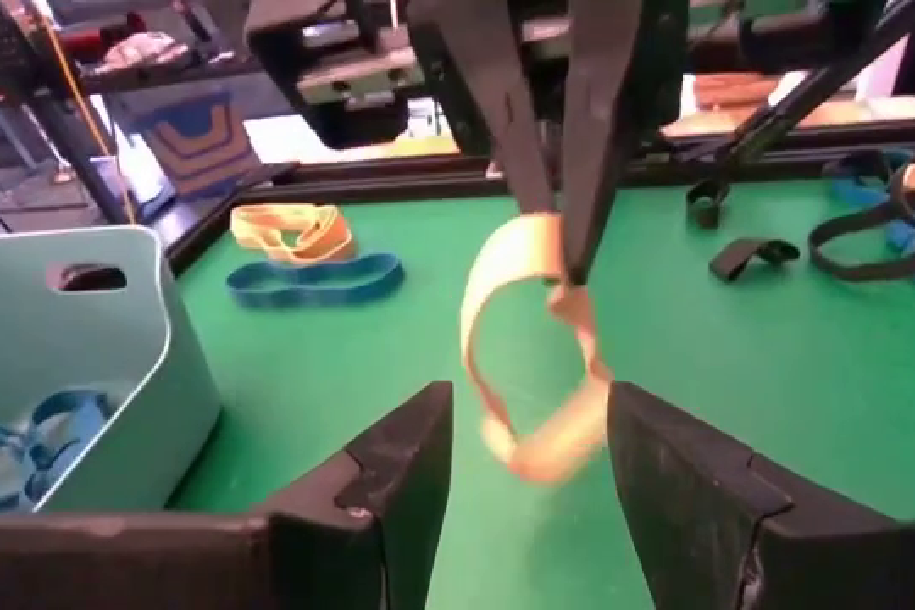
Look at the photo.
<question>What is the projected distance from the fingertips to the teal basket at [36, 339] along the approach direction?
a: 6 inches b: 9 inches</question>
<answer>b</answer>
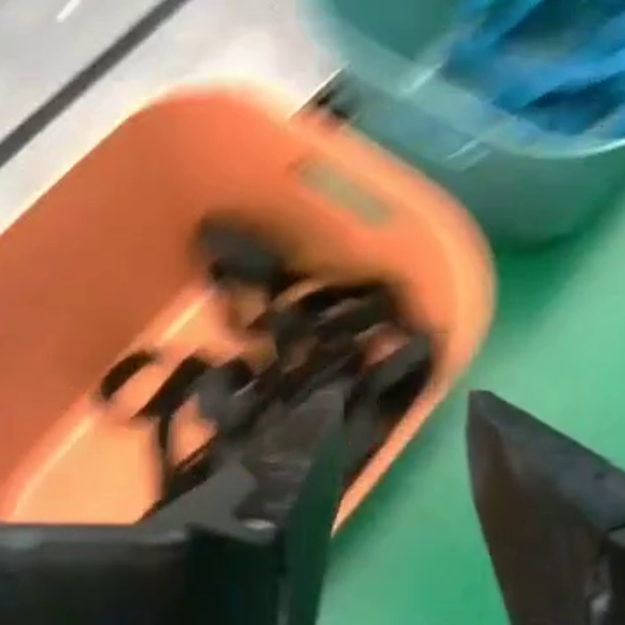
<question>What is the projected distance from the fingertips to the teal basket at [533, 190] along the approach direction?
a: 7 inches b: 12 inches</question>
<answer>a</answer>
